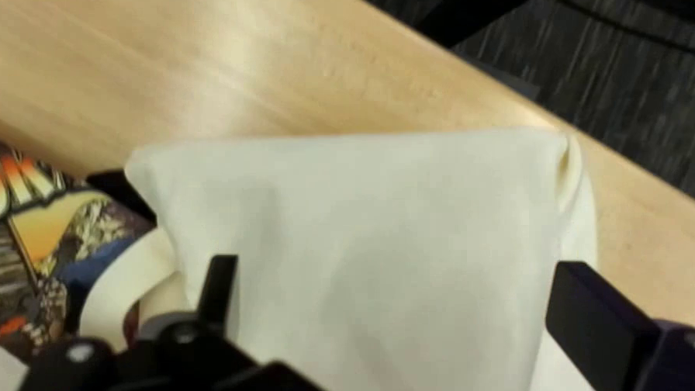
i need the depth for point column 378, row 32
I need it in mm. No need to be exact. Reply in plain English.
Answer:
About 351 mm.
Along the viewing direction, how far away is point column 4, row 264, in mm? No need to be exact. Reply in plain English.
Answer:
About 301 mm.
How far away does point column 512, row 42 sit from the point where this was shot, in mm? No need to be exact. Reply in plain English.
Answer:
It's about 1367 mm away.
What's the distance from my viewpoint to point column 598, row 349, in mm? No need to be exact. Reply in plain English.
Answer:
That's 141 mm.
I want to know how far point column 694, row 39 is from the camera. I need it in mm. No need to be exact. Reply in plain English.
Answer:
Somewhere near 1379 mm.
